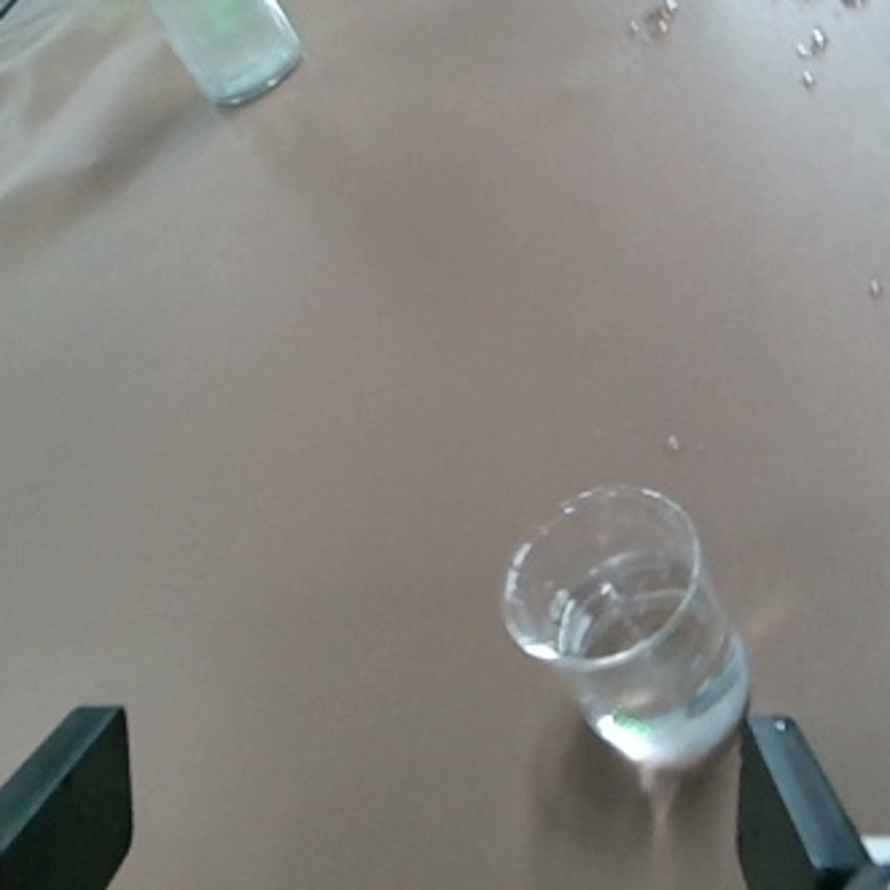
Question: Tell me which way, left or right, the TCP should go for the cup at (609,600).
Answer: right

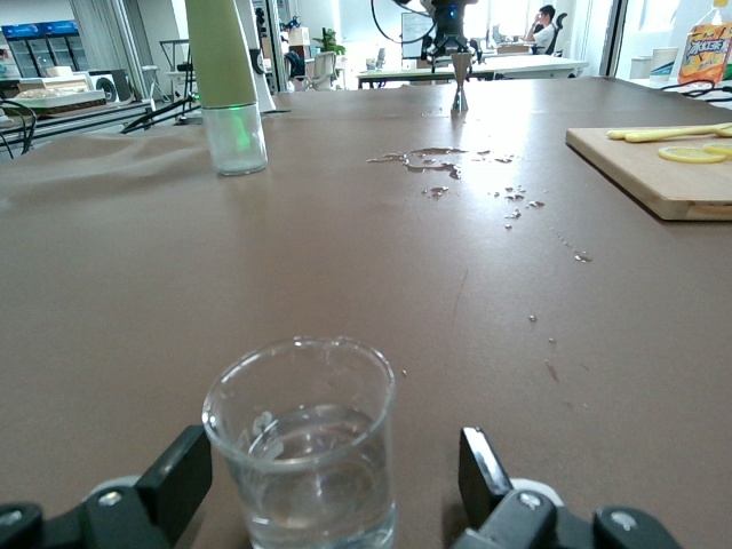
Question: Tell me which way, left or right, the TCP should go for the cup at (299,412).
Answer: left

